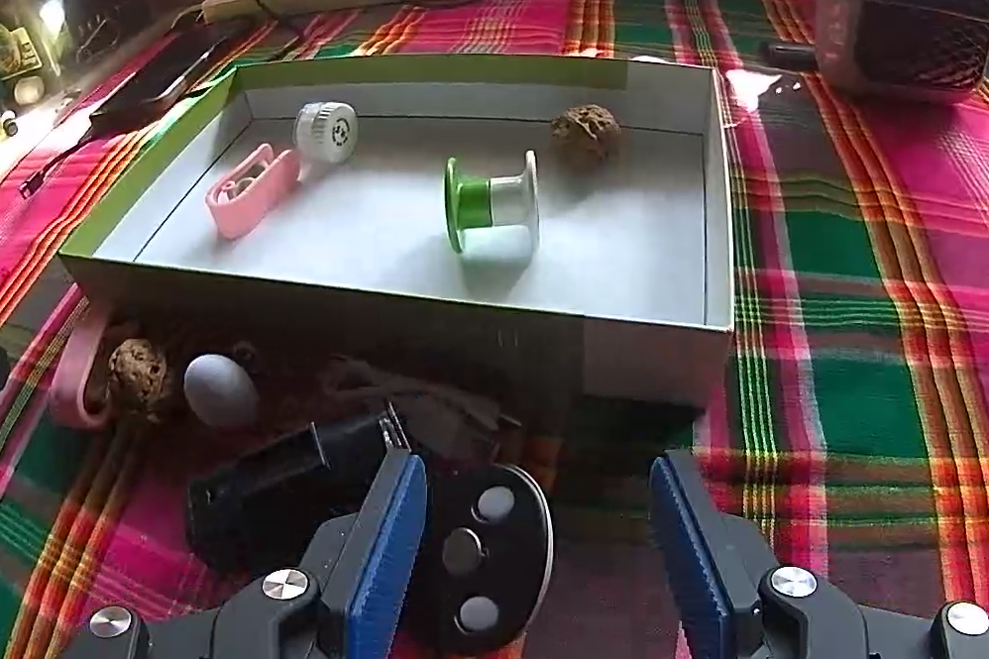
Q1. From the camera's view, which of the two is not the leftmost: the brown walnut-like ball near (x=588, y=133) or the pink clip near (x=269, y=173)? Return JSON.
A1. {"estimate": "the brown walnut-like ball"}

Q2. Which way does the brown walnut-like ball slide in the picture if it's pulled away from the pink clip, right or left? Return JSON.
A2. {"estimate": "right"}

